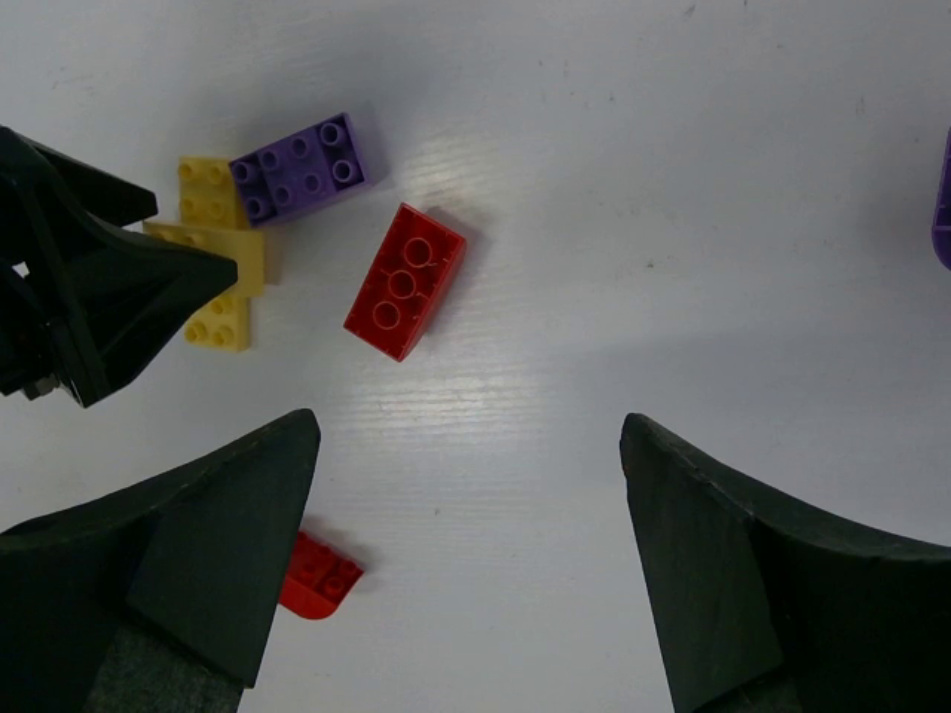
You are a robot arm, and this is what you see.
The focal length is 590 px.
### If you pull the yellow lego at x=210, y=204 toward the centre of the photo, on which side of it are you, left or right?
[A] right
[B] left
A

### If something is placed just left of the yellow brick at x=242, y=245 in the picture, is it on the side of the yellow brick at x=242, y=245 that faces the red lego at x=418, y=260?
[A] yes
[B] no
B

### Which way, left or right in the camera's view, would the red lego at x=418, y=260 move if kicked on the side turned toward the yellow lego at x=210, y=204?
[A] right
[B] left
A

